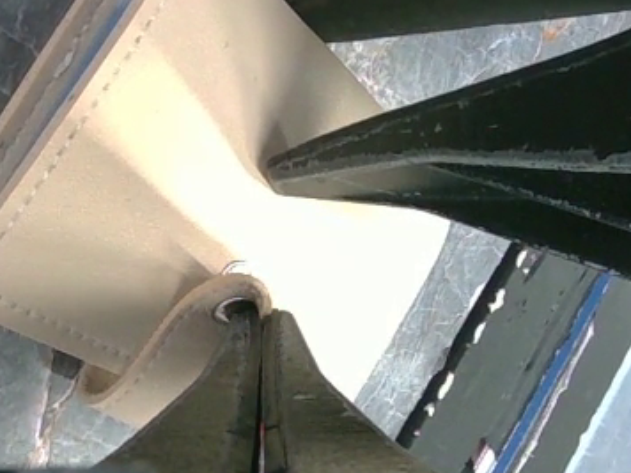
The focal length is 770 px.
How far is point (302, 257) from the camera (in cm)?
15.9
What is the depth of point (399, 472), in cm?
7.4
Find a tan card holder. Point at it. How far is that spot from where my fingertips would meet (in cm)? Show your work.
Where the fingertips would meet: pixel (260, 325), depth: about 14.9 cm
Tan card holder: pixel (116, 225), depth: about 12.5 cm
Forward = object depth - fingertip depth = 12.5 - 14.9 = -2.4 cm
Right of the fingertips: about -2.3 cm
Down from the fingertips: about -1.9 cm
Straight-line distance = sqrt(forward^2 + right^2 + down^2) = sqrt((-2.4)^2 + (-2.3)^2 + (-1.9)^2) = 3.8 cm
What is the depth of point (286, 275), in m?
0.157
